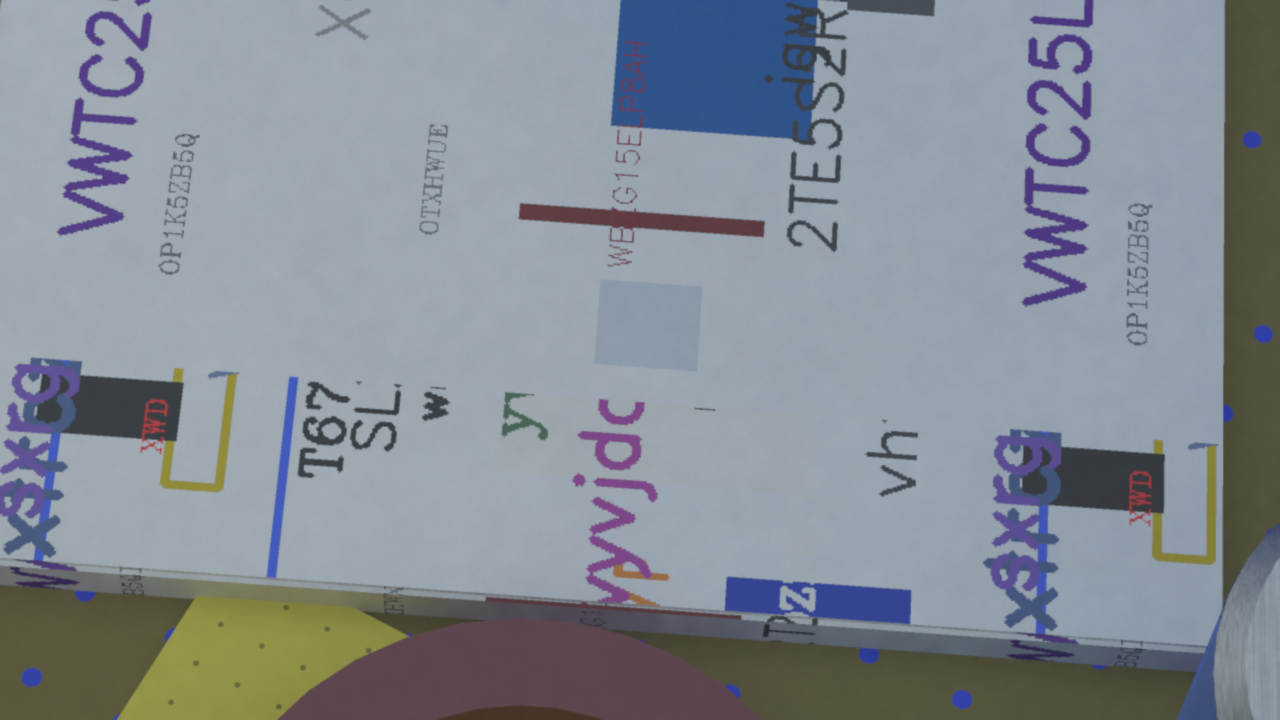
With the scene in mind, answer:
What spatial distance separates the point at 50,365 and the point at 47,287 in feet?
0.050

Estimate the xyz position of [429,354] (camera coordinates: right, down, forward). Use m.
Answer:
(-0.037, -0.001, 0.734)

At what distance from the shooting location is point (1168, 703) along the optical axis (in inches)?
28.37

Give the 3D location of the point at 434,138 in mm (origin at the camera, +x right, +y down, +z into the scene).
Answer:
(-37, -40, 753)

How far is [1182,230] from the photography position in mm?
750

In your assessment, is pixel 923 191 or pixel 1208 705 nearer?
pixel 1208 705

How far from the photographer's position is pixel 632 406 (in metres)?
0.731

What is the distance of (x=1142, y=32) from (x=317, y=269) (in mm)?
158

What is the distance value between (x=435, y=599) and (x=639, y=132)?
0.319 ft

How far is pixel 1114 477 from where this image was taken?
728 millimetres

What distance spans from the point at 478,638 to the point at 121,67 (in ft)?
0.444

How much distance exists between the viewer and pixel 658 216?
0.748 m

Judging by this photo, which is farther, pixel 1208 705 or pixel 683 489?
pixel 683 489

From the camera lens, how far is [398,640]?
0.719 metres

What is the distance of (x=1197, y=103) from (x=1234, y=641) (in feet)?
0.585

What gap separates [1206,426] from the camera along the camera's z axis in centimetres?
73.3

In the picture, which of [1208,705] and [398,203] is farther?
[398,203]

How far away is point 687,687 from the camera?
2.269 feet

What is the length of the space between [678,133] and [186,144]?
88 millimetres

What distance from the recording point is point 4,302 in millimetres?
736

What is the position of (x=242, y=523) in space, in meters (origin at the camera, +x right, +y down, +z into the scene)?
(-0.068, 0.028, 0.719)
